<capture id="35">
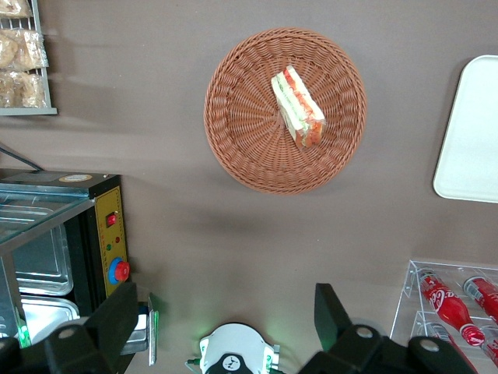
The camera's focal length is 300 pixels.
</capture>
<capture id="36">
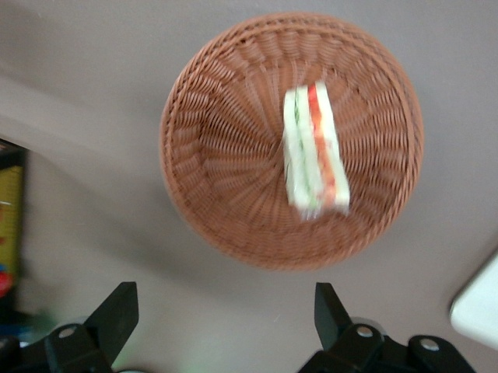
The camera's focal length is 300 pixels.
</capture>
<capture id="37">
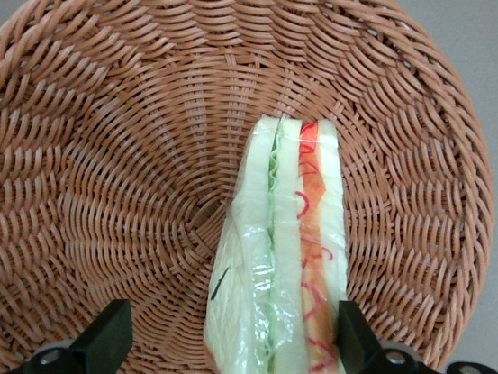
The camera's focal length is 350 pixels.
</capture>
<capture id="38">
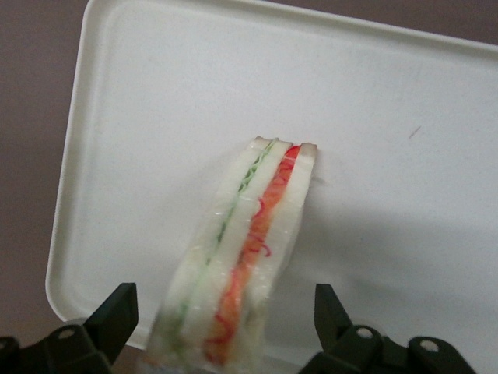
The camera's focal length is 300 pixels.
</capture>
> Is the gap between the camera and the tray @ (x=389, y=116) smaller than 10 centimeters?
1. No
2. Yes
1
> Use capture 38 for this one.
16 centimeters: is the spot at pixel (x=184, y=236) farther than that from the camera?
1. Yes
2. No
1
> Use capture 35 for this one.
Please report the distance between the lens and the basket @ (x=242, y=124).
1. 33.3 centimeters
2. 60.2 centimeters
2
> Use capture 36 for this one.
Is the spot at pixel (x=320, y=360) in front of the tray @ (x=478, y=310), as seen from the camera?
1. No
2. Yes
2
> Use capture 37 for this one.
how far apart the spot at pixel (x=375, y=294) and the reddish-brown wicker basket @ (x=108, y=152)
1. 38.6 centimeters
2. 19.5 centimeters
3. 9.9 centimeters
2
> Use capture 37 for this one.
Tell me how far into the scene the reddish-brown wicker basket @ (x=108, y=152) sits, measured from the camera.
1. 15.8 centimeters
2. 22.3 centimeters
2
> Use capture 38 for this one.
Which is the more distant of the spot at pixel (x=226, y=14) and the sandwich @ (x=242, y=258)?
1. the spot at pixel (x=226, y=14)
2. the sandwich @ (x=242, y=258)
1
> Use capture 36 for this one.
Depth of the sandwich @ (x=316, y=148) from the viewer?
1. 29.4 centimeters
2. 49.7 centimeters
1
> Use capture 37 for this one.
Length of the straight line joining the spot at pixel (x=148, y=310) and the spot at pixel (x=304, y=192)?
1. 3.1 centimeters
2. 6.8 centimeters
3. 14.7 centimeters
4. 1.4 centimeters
3
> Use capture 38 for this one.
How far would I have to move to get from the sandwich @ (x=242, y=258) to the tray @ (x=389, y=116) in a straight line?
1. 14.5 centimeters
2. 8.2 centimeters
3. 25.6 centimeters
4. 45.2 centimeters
1
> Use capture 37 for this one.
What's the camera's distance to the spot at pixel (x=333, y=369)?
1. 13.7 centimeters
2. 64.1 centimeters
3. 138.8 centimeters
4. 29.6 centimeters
1
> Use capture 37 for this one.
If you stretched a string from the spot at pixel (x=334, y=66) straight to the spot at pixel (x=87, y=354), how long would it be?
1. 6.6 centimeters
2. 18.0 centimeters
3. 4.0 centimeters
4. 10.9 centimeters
2
